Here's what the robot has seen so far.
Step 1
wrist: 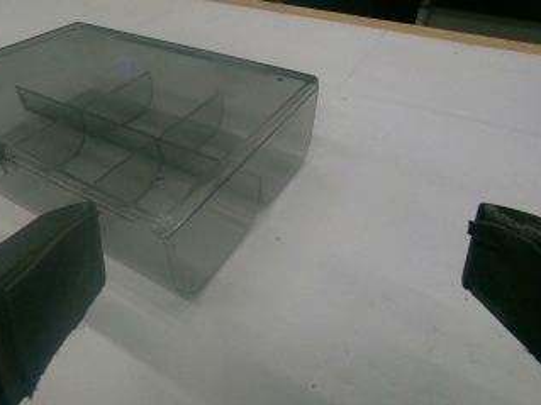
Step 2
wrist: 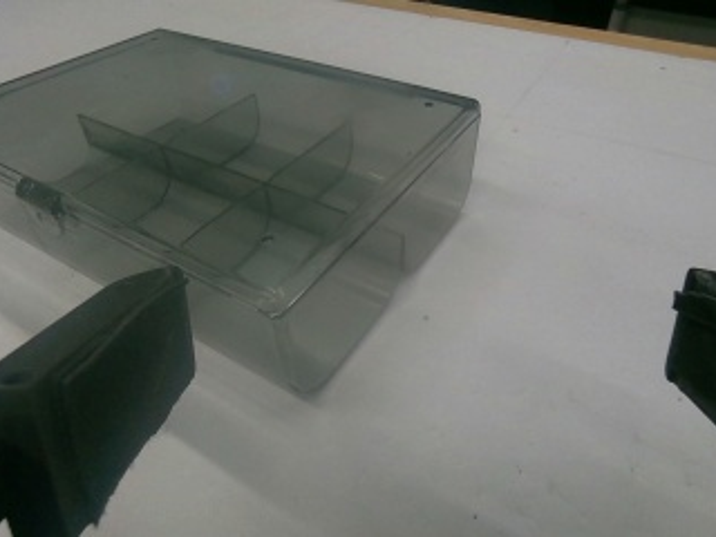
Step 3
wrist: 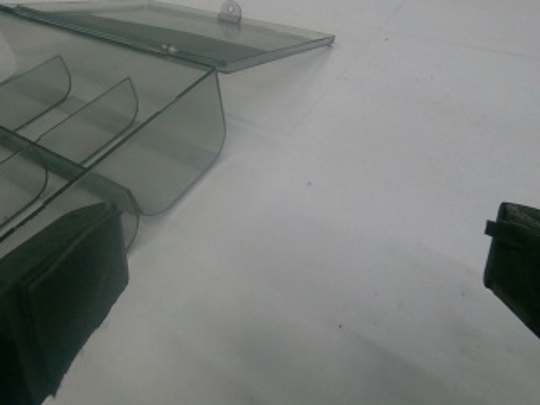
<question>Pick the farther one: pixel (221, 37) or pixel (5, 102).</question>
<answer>pixel (221, 37)</answer>
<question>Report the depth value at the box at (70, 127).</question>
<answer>183 mm</answer>
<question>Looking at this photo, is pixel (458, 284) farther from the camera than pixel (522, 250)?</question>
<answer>yes</answer>
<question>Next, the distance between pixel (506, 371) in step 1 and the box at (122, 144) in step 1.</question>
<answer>215 mm</answer>
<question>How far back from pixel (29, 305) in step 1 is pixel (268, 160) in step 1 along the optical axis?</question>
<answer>107 mm</answer>
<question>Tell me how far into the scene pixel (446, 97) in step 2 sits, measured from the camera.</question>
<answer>189 mm</answer>
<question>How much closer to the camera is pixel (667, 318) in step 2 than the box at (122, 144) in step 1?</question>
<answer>55 mm</answer>
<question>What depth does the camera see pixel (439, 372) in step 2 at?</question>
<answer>153 mm</answer>
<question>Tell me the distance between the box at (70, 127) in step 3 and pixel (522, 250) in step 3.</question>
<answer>192 mm</answer>
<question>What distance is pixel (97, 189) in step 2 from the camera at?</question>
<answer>228 mm</answer>
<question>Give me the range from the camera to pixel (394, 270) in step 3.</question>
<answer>137 mm</answer>
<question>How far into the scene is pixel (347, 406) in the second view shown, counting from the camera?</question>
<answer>146 mm</answer>
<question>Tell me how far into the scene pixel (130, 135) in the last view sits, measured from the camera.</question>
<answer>128 mm</answer>
